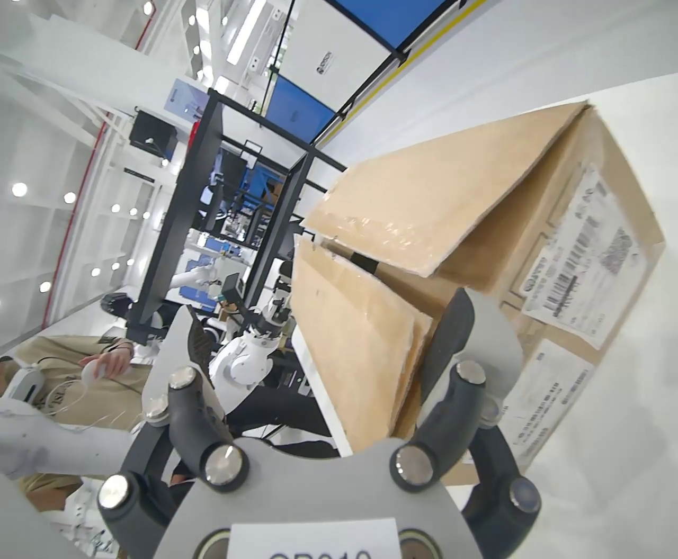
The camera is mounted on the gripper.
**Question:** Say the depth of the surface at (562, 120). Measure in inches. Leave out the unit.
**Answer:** 4.8

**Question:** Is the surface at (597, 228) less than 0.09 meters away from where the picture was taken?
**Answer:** no

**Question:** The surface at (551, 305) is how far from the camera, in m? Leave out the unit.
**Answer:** 0.146

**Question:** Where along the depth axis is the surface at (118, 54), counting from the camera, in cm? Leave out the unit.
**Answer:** 246.7

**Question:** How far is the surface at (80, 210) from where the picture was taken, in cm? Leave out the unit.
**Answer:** 403.3

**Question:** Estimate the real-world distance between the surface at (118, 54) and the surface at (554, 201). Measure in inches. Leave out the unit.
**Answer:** 160.4

